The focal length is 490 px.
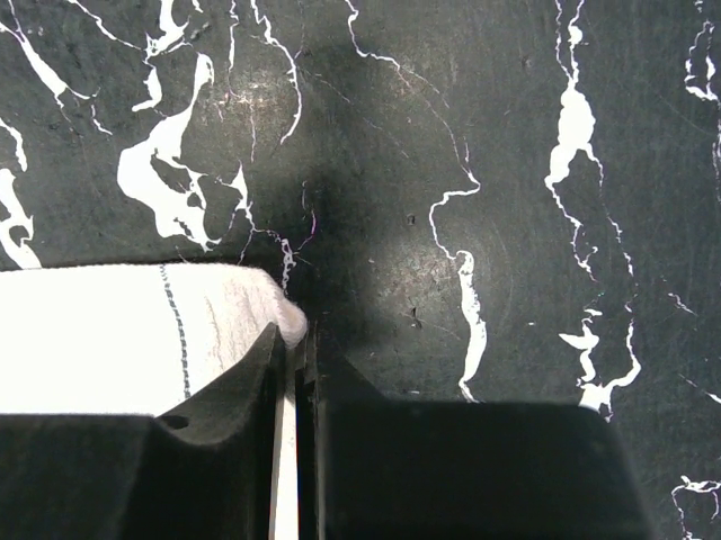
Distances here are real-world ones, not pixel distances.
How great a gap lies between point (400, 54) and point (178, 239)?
88 millimetres

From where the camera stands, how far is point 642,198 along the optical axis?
0.522 feet

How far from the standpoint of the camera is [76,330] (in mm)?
158

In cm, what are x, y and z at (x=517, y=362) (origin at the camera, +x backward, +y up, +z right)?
(-17.6, -3.3, 5.5)

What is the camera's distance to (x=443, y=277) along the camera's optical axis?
16.4cm

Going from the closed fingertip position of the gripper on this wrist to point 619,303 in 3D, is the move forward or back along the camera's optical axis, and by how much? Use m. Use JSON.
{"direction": "forward", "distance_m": 0.022}

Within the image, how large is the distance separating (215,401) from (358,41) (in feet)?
0.35

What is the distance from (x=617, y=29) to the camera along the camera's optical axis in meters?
0.14

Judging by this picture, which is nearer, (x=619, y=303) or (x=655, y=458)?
(x=619, y=303)

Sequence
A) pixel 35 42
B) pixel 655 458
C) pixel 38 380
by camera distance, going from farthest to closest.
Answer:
pixel 655 458
pixel 38 380
pixel 35 42

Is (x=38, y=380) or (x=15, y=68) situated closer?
(x=15, y=68)

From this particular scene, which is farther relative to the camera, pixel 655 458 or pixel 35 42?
pixel 655 458

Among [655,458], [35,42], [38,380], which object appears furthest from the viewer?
[655,458]

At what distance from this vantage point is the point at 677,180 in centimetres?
15.8

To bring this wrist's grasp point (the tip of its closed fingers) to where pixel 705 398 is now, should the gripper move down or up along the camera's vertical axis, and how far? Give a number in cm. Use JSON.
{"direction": "down", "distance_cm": 2.8}

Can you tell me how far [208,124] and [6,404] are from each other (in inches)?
4.93

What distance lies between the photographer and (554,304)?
169 mm

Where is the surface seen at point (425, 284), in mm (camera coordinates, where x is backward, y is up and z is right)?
(-164, -5, 21)

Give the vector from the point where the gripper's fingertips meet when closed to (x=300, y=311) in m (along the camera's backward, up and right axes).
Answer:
(-0.017, 0.005, 0.000)

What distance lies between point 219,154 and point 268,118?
1.9 cm

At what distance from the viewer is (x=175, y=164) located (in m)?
0.15

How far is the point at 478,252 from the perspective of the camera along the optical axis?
0.16 m

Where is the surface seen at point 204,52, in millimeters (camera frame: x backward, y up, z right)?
(-138, 63, -45)

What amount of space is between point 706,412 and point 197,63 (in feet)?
0.69

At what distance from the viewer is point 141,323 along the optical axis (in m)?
0.16

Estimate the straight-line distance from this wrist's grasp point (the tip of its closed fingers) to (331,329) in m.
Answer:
0.02

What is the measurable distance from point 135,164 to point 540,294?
13.7cm
